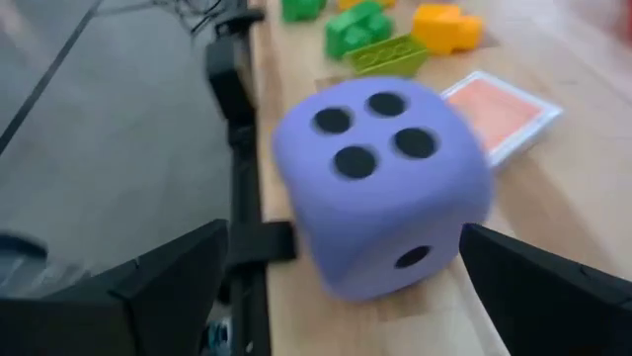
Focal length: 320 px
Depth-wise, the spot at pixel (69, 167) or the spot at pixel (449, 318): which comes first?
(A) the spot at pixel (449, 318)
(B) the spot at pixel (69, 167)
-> A
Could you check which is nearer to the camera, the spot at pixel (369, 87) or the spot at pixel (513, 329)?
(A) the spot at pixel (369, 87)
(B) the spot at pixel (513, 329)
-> B
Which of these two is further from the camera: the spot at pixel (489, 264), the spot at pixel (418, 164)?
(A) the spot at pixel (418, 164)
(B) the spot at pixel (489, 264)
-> A
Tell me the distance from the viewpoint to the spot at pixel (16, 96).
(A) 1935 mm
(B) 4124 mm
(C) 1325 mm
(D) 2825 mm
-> A
